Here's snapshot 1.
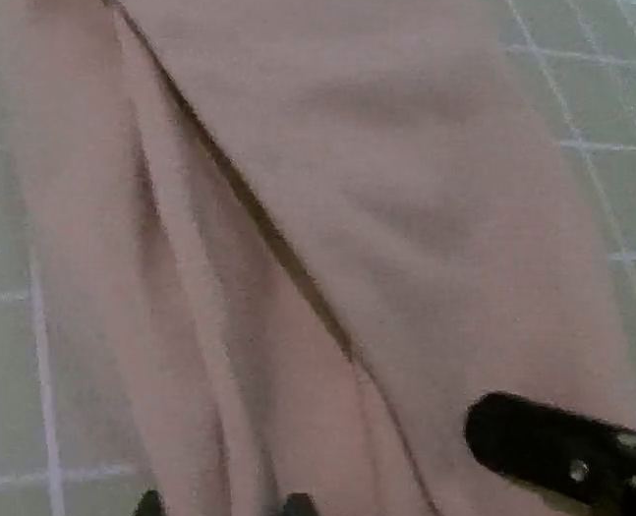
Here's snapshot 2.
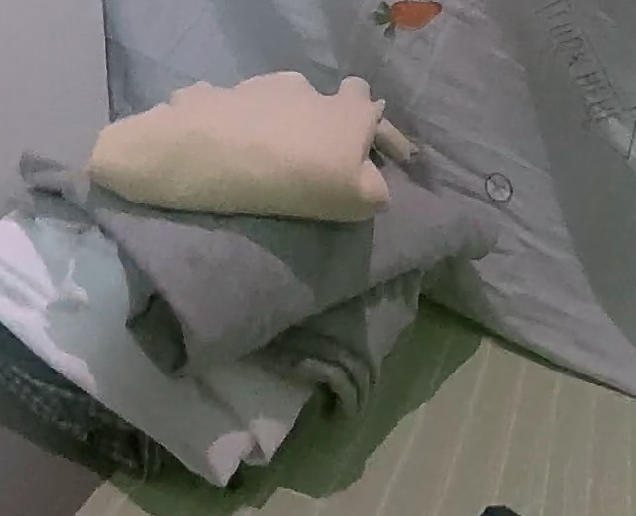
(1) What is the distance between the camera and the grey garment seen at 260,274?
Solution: Approx. 39.4 centimetres
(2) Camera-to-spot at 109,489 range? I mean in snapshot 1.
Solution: Approx. 14.6 centimetres
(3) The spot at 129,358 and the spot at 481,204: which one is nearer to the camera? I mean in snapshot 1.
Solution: The spot at 129,358
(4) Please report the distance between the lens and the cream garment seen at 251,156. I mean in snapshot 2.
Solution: Approx. 39.7 centimetres
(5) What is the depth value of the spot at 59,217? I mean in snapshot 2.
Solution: Approx. 42.7 centimetres
